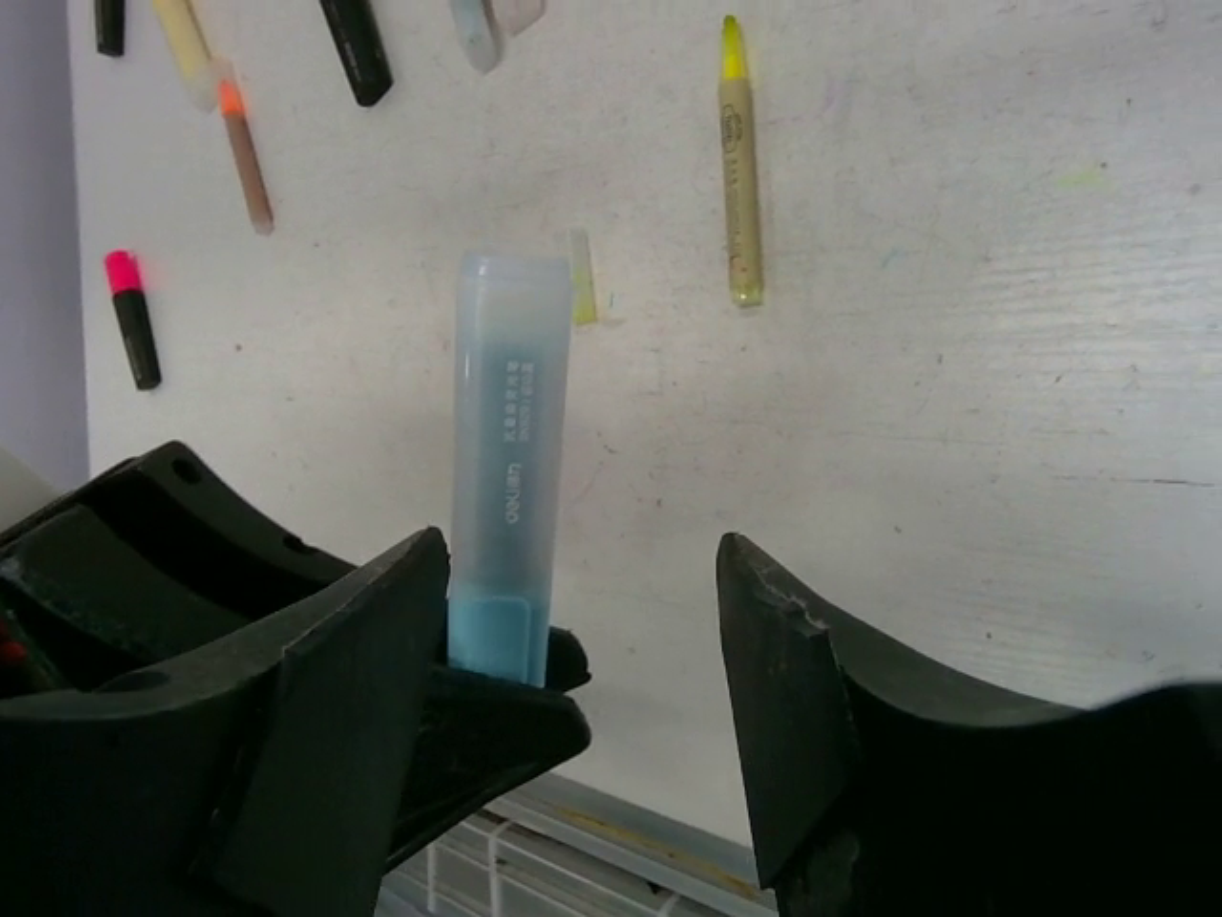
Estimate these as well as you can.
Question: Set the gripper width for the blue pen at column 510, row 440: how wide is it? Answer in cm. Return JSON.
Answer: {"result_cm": 2.3}

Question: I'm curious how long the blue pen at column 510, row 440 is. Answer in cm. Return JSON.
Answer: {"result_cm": 9.4}

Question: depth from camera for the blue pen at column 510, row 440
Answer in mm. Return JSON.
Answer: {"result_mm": 159}

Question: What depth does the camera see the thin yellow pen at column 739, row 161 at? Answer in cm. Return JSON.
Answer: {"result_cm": 27.0}

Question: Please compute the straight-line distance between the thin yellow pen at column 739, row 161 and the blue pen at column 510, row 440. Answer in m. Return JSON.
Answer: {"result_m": 0.167}

